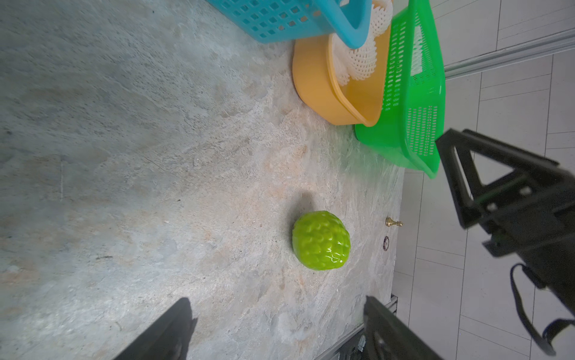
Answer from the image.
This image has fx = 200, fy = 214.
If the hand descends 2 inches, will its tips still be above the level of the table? Yes.
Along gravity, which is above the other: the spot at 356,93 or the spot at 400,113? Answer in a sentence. The spot at 400,113 is higher.
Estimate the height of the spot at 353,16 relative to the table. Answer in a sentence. Its height is 3.8 inches.
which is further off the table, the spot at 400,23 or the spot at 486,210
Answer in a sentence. It's the spot at 486,210.
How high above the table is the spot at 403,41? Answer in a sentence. Its height is 3.3 inches.
